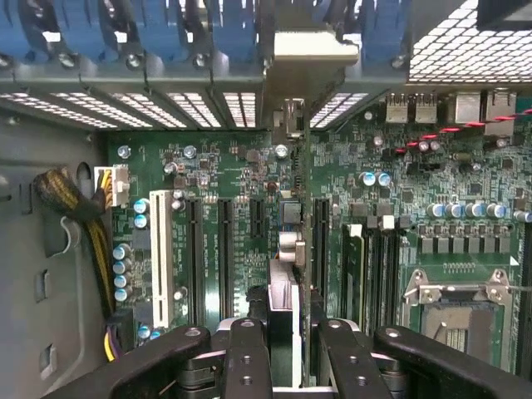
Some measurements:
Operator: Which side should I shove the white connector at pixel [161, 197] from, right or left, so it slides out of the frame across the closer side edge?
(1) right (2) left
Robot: 1
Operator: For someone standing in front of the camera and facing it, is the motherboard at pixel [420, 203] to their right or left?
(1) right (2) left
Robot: 2
